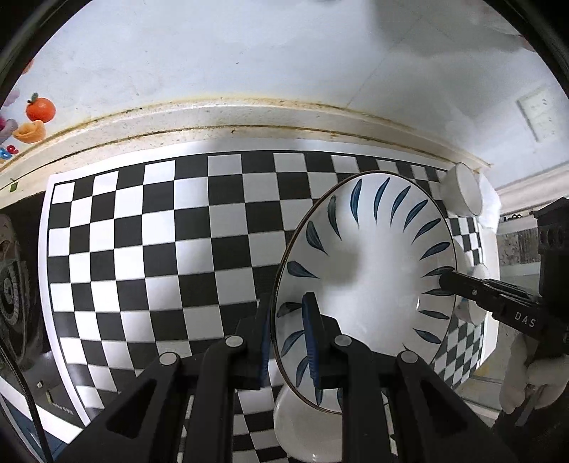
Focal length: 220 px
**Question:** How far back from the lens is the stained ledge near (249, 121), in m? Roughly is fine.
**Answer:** 0.26

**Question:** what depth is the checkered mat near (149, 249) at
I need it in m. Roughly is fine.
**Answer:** 0.22

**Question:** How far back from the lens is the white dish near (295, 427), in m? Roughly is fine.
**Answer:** 0.18

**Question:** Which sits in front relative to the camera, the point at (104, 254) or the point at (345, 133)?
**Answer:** point at (104, 254)

